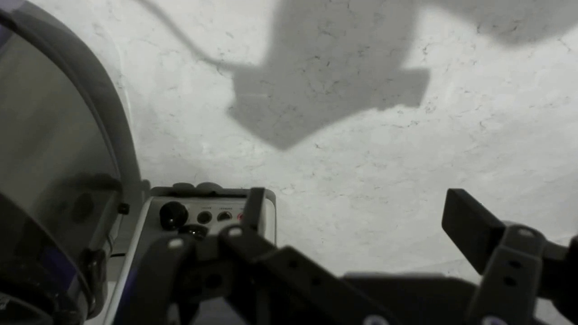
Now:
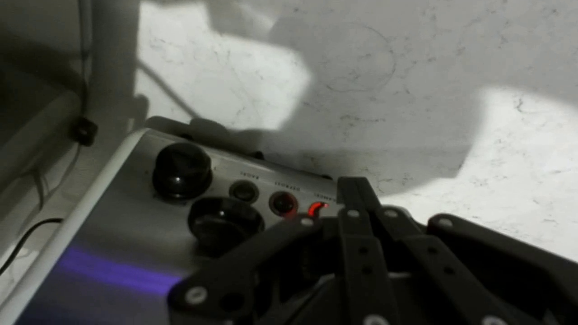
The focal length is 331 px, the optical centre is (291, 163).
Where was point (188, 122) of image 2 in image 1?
[172, 185]
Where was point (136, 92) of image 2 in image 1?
[142, 178]
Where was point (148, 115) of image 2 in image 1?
[150, 188]
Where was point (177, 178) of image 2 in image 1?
[171, 220]
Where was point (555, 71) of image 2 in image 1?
[320, 132]
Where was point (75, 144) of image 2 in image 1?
[120, 215]
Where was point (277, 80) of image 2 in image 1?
[206, 160]
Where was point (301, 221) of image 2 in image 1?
on the gripper
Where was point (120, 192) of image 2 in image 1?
[147, 232]
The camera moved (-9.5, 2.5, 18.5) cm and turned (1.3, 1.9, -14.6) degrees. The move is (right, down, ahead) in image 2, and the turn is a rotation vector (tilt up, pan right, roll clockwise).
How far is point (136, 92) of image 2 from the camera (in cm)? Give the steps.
Match in image 1: (142, 178)
Lens distortion: small
Corrected for the turn = (142, 178) rotated by (-1.3, -1.9, 14.6) degrees = (129, 146)
Shift in y = 146 - 92 = 54 px
Pixels from centre = 146 - 163 = -17 px
Depth = (focal length · move down - pixels from centre · move ahead) / shift = (331 · 2.5 - (-17) · 18.5) / 54 = (827.5 - (-314.5)) / 54 = 1142 / 54 = 21.1 cm
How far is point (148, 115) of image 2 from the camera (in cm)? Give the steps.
Match in image 1: (150, 188)
Lens distortion: small
Corrected for the turn = (150, 188) rotated by (-1.3, -1.9, 14.6) degrees = (134, 158)
Shift in y = 158 - 115 = 43 px
Pixels from centre = 158 - 163 = -5 px
Depth = (focal length · move down - pixels from centre · move ahead) / shift = (331 · 2.5 - (-5) · 18.5) / 43 = (827.5 - (-92.5)) / 43 = 920 / 43 = 21.4 cm
